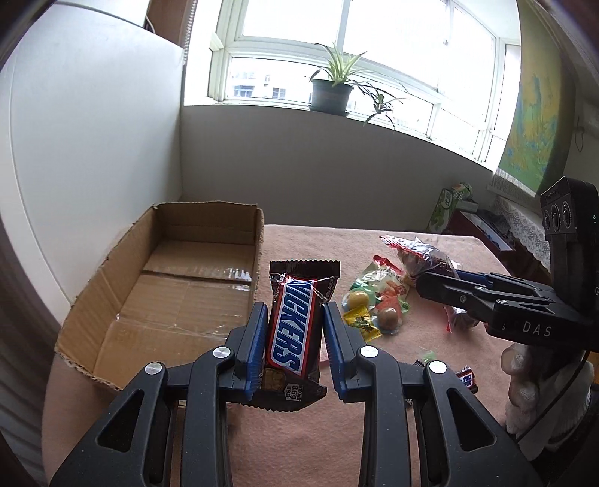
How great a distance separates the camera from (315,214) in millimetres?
875

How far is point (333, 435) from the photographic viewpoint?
0.463 ft

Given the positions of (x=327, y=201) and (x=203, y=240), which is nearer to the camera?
(x=203, y=240)

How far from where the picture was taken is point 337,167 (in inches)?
30.55

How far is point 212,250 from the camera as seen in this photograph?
0.31 metres

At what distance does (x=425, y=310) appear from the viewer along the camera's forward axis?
0.894ft

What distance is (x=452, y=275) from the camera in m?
0.16

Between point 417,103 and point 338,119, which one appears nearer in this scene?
point 338,119

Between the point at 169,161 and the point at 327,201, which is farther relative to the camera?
the point at 327,201

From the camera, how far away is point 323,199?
843 mm

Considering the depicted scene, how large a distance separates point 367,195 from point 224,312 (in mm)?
776

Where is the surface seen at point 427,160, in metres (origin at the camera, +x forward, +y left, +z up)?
(0.801, -0.555, 0.371)

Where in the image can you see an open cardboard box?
(86, 299)

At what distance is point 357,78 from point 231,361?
1658mm

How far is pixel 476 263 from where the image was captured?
1.297ft

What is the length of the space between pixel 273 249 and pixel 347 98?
63.7cm

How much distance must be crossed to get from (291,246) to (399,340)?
20.2 centimetres

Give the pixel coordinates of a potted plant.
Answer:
(331, 89)

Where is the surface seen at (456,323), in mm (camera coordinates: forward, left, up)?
(246, -220, -102)
